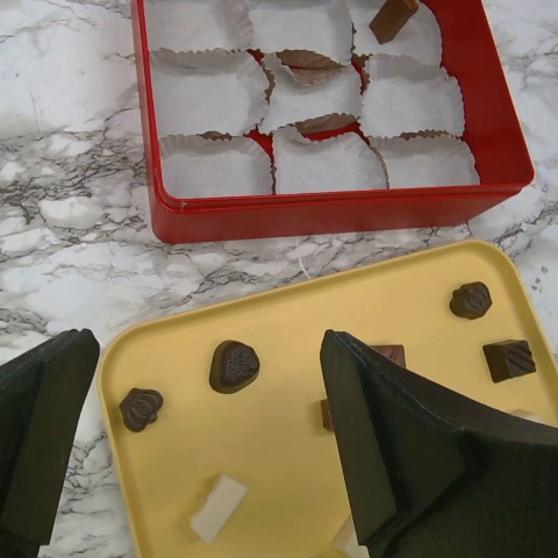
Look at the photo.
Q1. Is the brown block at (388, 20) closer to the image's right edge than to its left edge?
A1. yes

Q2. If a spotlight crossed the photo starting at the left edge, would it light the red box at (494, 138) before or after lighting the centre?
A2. after

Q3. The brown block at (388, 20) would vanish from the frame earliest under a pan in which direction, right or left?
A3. left

